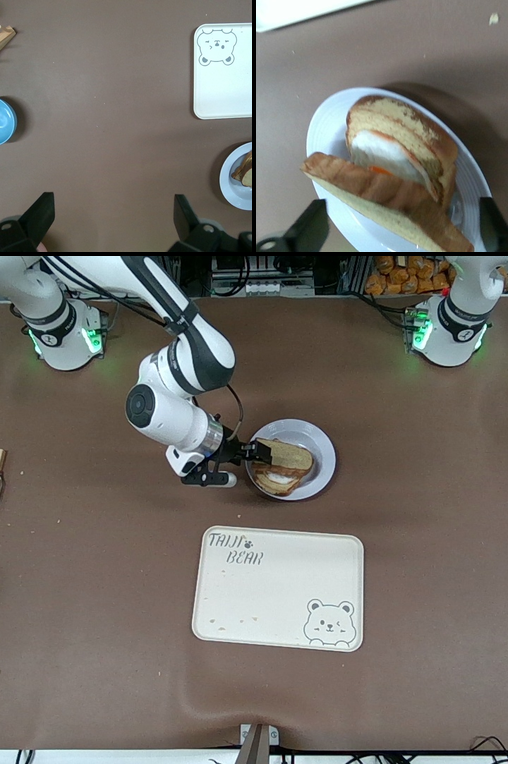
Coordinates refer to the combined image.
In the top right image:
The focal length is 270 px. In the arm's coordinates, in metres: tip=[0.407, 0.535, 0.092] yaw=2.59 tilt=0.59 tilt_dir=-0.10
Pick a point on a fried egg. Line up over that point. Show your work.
Fried egg: pixel (390, 154)
Spot straight below the gripper: (409, 197)
Gap right in the picture ~ -0.038 m
Gap up in the picture ~ 0.005 m
Picture right, in the arm's axes = (cos(yaw), sin(yaw)) = (cos(2.59), sin(2.59)) = (-0.852, 0.524)
Picture up, in the arm's axes = (-sin(yaw), cos(yaw)) = (-0.524, -0.852)
Move = gap right * picture right + gap up * picture up = -0.038 * (-0.852, 0.524) + 0.005 * (-0.524, -0.852) = (0.030, -0.024) m
New position = tip + move = (0.407, 0.535) + (0.030, -0.024) = (0.437, 0.511) m
Length of the move = sqrt(0.030**2 + (-0.024)**2) = 0.038 m
Lined up before moving (within 0.02 m)? 0.038 >= 0.02, so no
